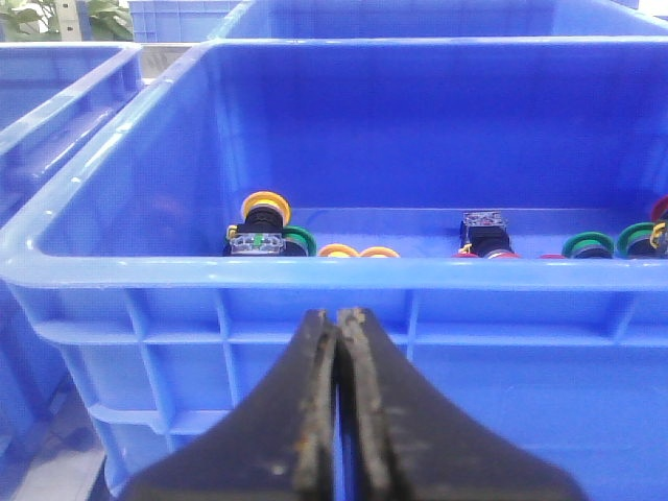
Input: Between the spot at 529,134 and the blue crate at pixel 313,269, how far is it (centimetres)?
Output: 36.1 cm
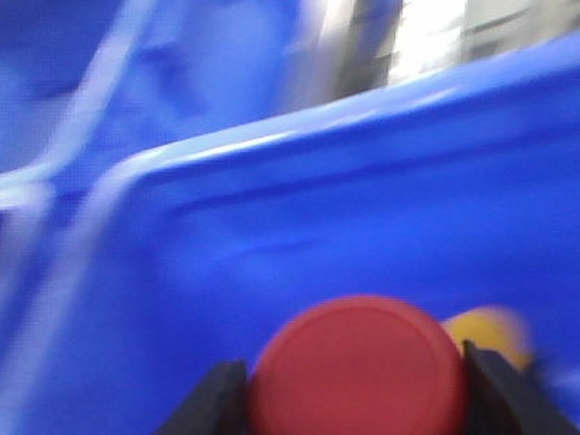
Input: Between the yellow button at pixel 497,328 and the spot at 137,356, how far is it (centimetres)?
Output: 16.9 cm
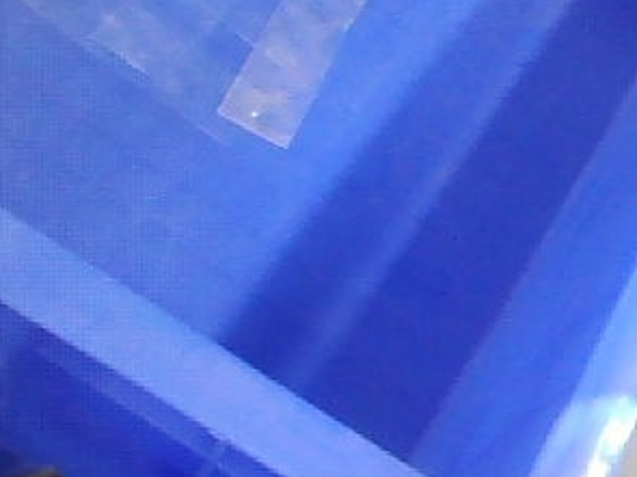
Input: Between the spot at 417,46 and the spot at 471,173, how far is it (centimetres)?
Output: 6.0 cm
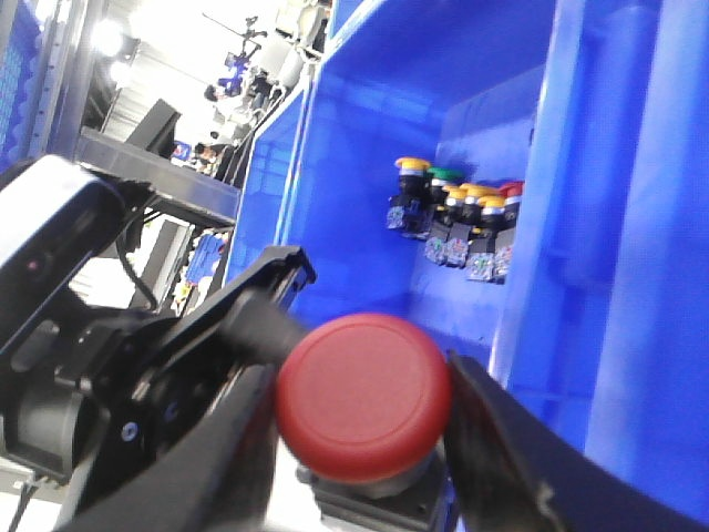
Input: Between the red button at pixel 365,395 and the spot at 69,365, how far is it (centimetres)?
Output: 11.0 cm
